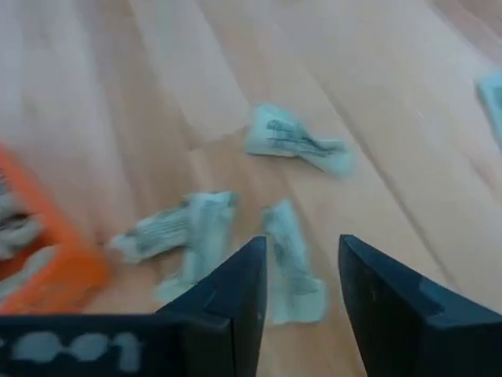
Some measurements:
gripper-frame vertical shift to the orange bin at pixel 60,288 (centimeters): down: 2.3
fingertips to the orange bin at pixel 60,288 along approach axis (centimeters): 1.2
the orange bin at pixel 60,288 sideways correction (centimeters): left: 9.3
